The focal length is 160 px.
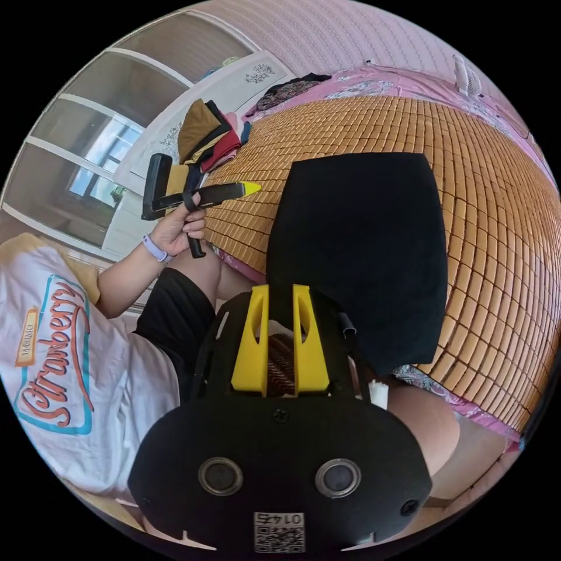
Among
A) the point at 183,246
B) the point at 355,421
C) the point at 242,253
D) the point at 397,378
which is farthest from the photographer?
the point at 242,253

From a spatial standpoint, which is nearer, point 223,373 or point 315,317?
point 223,373

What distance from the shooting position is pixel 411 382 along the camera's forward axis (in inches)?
6.95

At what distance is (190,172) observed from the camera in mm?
638

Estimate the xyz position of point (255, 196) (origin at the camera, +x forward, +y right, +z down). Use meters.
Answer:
(0.435, -0.078, -0.265)

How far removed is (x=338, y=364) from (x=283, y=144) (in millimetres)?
668

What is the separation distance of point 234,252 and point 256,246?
0.08 m

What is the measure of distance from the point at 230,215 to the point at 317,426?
538mm

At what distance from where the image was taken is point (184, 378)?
0.26 metres

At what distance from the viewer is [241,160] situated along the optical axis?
586 millimetres

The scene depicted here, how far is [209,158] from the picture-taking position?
0.62 metres

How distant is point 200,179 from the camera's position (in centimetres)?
71.9

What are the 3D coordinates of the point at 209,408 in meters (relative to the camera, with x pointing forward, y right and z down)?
(0.044, -0.025, 0.042)

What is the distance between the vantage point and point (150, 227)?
1.15 m

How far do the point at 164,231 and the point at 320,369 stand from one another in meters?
0.30

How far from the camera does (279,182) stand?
39.2cm

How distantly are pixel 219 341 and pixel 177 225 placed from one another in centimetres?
24.3

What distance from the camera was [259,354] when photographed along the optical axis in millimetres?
70

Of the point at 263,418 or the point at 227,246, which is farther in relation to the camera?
the point at 227,246

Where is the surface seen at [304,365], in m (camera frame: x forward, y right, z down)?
(0.065, 0.010, 0.034)

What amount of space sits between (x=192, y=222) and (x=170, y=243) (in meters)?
0.06

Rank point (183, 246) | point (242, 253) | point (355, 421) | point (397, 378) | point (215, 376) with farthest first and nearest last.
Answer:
point (242, 253), point (183, 246), point (397, 378), point (215, 376), point (355, 421)

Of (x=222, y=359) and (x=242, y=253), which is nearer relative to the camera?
(x=222, y=359)
